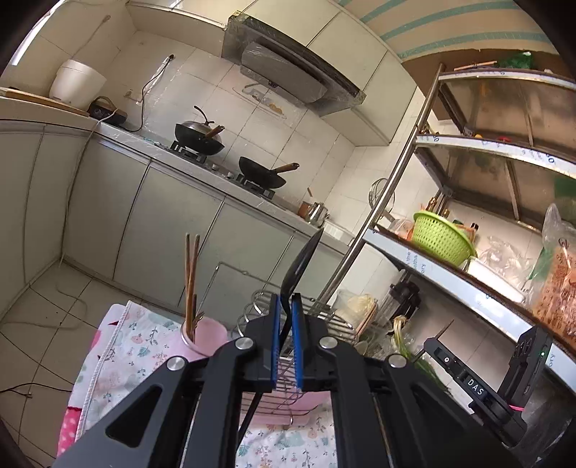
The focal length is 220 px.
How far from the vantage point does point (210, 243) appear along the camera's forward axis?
101.5 centimetres

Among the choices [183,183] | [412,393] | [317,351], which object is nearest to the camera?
[412,393]

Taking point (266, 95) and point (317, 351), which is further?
point (266, 95)

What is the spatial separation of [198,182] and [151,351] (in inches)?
30.20

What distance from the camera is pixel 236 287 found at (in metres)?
1.145

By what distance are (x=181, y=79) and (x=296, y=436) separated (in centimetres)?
185.2

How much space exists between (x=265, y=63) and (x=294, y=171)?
32.92 inches

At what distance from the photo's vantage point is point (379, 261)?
1.084m

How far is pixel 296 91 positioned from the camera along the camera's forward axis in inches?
50.22

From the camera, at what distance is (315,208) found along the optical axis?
1.424 metres

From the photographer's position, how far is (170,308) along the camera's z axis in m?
1.066

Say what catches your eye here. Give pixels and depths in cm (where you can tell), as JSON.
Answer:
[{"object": "black spoon", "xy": [301, 259]}, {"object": "pink cup", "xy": [207, 337], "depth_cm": 24.3}]

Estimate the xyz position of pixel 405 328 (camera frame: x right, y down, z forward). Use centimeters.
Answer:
(42.1, 29.7, 67.2)

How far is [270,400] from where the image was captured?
0.324m

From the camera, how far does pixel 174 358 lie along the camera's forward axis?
0.068m

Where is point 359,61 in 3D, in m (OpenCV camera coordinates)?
(0.478, -1.214, 1.029)

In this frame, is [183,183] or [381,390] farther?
[183,183]

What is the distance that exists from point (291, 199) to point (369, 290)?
917 mm
